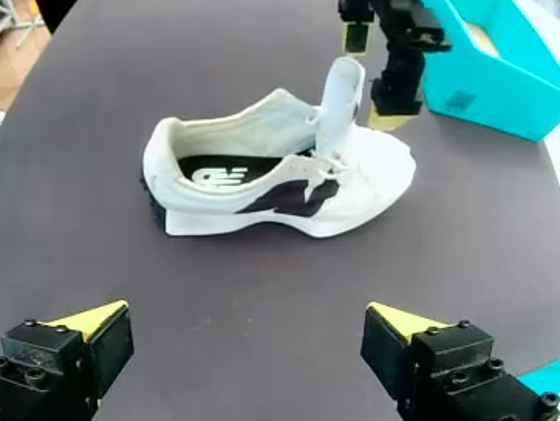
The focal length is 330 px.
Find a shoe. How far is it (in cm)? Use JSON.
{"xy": [273, 174], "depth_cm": 26.0}
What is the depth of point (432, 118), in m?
0.44
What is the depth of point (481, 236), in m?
0.36
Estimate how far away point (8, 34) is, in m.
1.55
